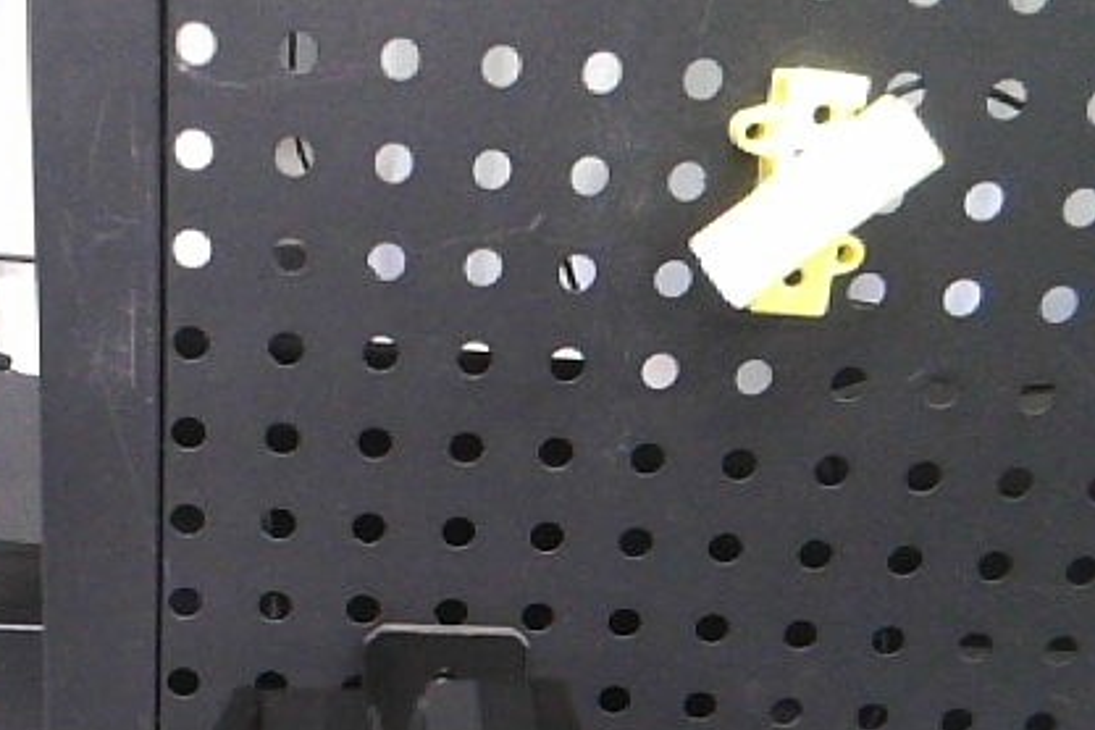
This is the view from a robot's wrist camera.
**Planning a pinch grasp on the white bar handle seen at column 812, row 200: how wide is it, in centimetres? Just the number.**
1.4

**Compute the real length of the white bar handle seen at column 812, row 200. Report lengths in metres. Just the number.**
0.037

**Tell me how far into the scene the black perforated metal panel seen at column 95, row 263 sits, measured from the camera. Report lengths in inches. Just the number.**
8.2

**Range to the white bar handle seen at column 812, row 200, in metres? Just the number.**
0.193

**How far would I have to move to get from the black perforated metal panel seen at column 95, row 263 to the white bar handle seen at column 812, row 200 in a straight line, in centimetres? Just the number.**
11.1

